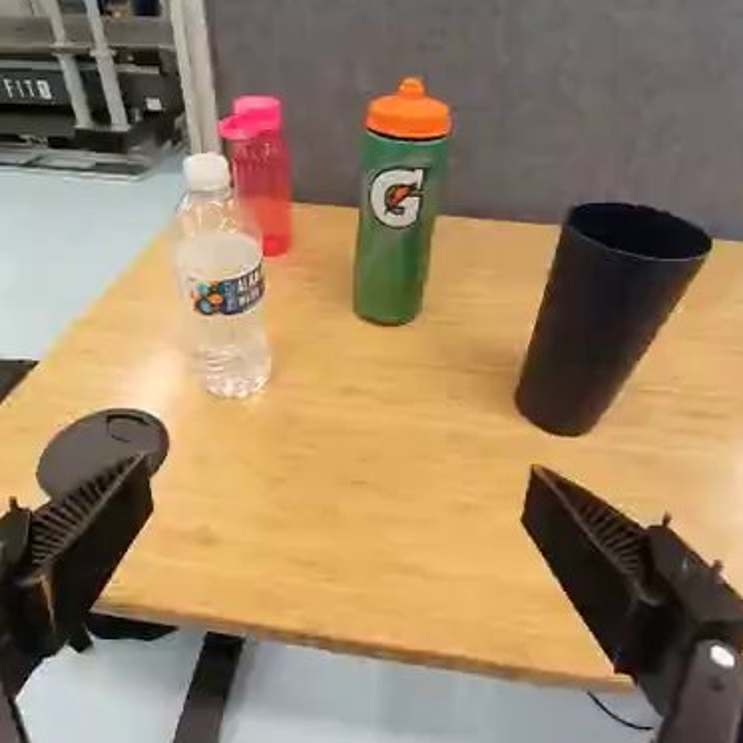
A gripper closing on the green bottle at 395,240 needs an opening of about 0.07 m.
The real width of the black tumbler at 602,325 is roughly 0.08 m.
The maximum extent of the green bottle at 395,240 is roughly 0.22 m.
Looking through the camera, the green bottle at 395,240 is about 0.43 m away.
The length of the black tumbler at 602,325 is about 0.18 m.
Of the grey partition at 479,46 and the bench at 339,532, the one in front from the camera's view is the bench.
